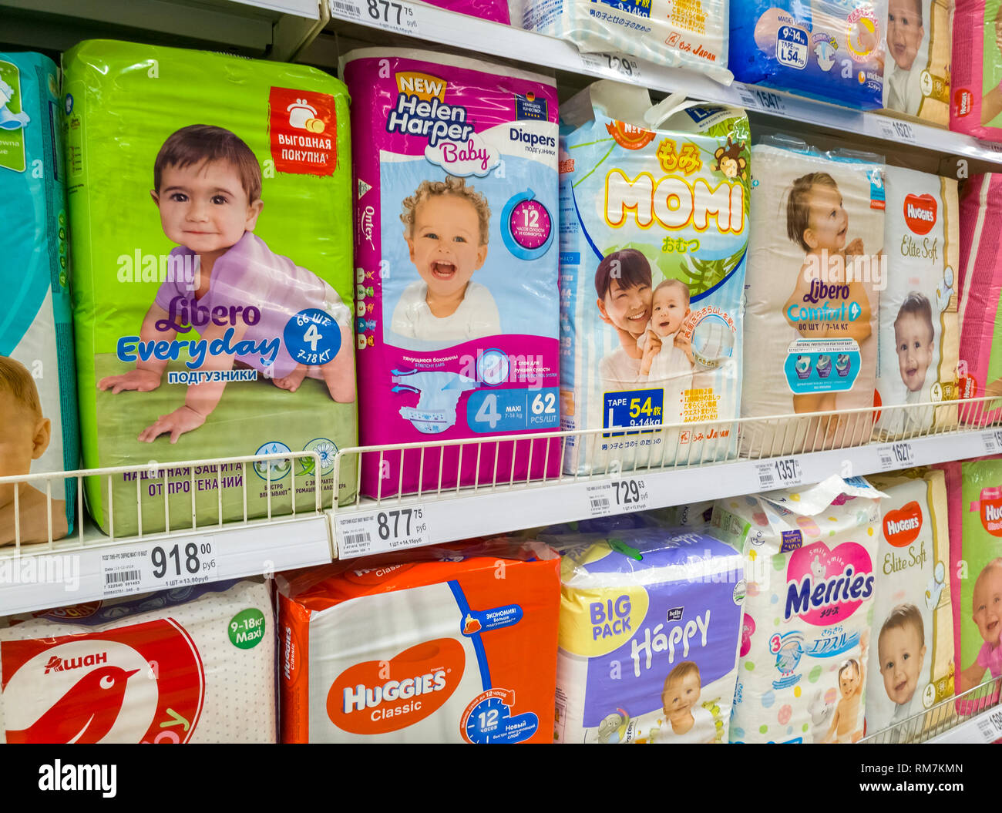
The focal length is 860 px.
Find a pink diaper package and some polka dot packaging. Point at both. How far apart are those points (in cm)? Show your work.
Pink diaper package: pixel (453, 265), depth: about 84.7 cm
Polka dot packaging: pixel (804, 609), depth: about 106.6 cm
Gap in the image plane: about 57.3 cm
Depth gap = 106.6 - 84.7 = 21.9 cm
Distance = sqrt(gap in the image plane^2 + depth gap^2) = sqrt(57.3^2 + 21.9^2) = 61.3 cm
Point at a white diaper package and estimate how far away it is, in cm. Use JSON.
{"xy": [811, 294], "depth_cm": 106.7}
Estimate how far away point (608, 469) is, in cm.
94.0
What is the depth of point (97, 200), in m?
0.703
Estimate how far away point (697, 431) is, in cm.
99.3
